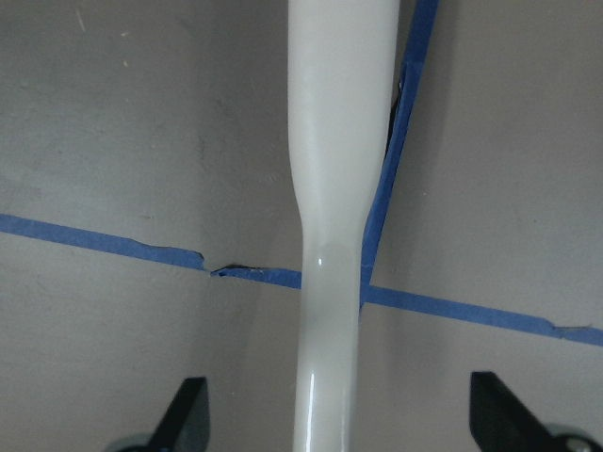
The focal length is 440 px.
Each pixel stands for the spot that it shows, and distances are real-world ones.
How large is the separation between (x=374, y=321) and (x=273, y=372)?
65 millimetres

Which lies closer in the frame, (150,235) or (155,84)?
(155,84)

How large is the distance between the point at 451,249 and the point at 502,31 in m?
0.10

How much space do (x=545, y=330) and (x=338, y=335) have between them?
0.14 metres

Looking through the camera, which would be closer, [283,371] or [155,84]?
[155,84]

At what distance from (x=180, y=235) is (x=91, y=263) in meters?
0.05

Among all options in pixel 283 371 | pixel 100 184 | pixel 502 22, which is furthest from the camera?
pixel 283 371

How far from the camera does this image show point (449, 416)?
0.25 m

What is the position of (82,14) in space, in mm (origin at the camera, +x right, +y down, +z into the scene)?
(-102, -99, 202)

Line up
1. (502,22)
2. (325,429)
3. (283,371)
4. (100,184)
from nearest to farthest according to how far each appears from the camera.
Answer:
(325,429)
(502,22)
(100,184)
(283,371)

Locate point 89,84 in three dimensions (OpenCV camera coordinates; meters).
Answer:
(-0.103, -0.069, 0.210)

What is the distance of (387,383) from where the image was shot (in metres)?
0.25

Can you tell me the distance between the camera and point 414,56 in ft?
0.66

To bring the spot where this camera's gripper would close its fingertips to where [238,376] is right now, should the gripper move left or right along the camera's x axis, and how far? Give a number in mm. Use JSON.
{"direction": "left", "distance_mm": 49}

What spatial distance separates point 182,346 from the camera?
0.25 m

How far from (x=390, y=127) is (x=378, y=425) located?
17.1 cm

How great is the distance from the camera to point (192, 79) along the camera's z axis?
20.8 centimetres

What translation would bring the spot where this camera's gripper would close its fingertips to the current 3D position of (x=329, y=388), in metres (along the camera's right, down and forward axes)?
(-0.002, 0.002, 0.003)

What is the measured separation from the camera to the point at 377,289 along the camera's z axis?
0.23 meters

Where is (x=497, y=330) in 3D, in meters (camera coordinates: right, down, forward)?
(0.107, 0.056, 0.238)

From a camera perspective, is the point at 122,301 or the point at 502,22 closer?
the point at 502,22

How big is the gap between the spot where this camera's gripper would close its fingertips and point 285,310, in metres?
0.08

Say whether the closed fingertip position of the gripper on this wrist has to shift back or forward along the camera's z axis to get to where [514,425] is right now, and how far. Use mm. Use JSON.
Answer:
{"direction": "back", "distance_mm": 46}

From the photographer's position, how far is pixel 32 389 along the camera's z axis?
257 millimetres

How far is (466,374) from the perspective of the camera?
0.25m

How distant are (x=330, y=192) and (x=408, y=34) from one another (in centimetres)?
9.1

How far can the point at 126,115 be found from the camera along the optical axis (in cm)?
21.4
